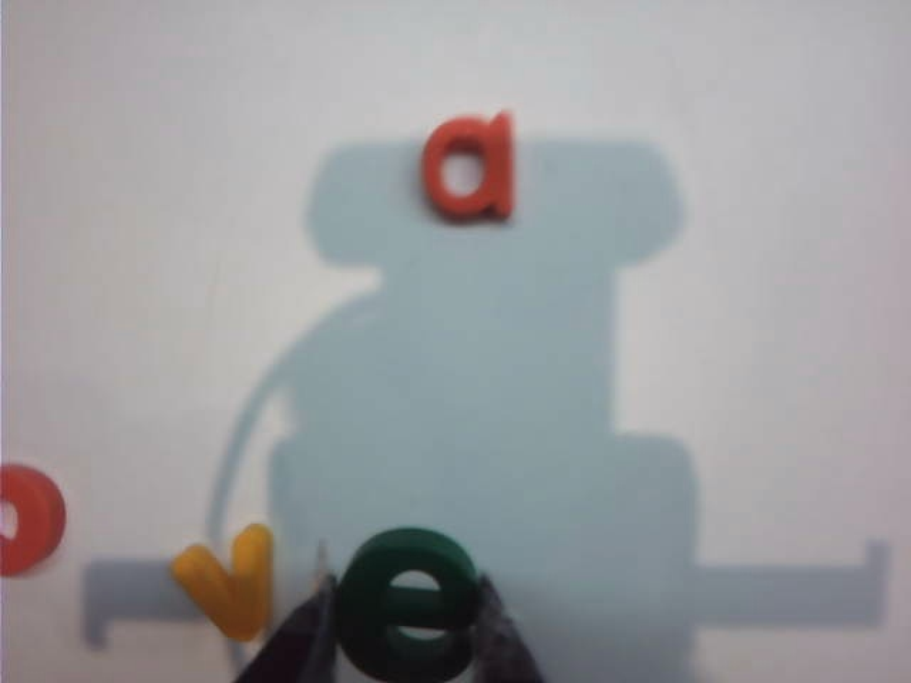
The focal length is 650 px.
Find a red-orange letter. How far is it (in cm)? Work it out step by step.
Location: (466, 134)
Edge pixels: (467, 117), (467, 216)
Size in the image = 216 - 117 = 99 px
True size: about 2.2 cm
Depth = focal length * true size / size in the image = 650 * 2.2 / 99 = 14.4 cm
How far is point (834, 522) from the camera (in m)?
0.150
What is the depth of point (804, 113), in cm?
14.9
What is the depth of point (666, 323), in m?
0.150
